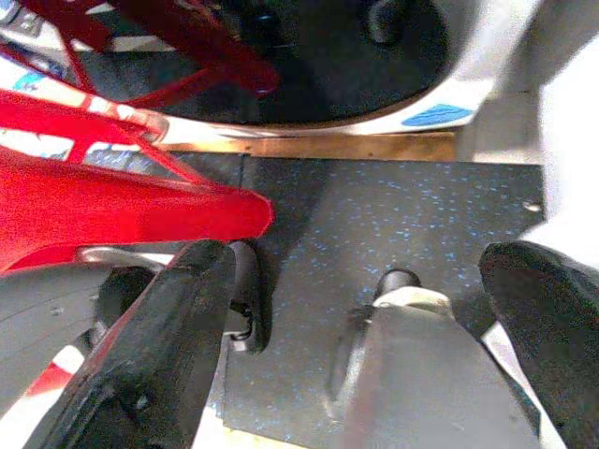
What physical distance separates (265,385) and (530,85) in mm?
718

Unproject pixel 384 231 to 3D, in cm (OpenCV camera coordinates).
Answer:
(13.3, 1.7, 60.1)

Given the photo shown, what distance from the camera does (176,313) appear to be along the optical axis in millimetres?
65

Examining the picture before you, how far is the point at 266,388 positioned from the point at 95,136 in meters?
0.544

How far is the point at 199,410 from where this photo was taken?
0.242 ft

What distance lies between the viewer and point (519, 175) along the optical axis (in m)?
0.554

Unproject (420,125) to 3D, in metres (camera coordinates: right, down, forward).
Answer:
(0.197, -0.155, 0.619)

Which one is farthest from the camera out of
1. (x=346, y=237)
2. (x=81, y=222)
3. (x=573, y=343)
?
(x=346, y=237)

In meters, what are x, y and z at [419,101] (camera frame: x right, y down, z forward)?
(0.152, -0.152, 0.482)

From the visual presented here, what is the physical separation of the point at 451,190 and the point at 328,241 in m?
0.206

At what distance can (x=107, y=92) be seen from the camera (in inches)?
25.46

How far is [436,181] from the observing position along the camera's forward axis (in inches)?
22.96

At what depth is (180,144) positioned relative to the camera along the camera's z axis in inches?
30.81

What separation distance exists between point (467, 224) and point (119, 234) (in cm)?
47.6

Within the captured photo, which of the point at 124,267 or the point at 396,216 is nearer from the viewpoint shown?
the point at 124,267

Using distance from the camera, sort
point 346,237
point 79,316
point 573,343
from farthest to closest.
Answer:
point 346,237 > point 79,316 > point 573,343

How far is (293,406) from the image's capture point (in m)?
0.641

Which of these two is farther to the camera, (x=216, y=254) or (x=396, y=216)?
(x=396, y=216)

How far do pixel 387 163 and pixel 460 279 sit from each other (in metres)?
0.211

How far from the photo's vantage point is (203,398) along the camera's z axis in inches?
2.94

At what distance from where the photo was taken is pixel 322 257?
0.627 metres

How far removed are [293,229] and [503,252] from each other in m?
0.554
